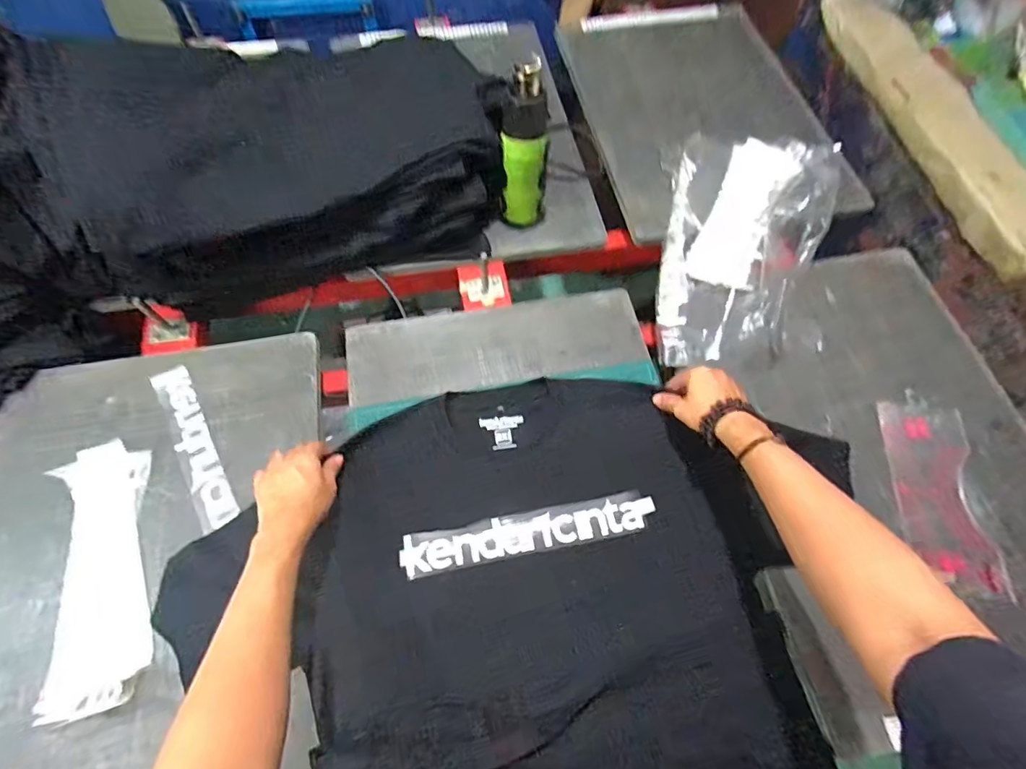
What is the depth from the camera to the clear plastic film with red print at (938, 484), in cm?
67.8
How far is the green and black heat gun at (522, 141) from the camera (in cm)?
77.1
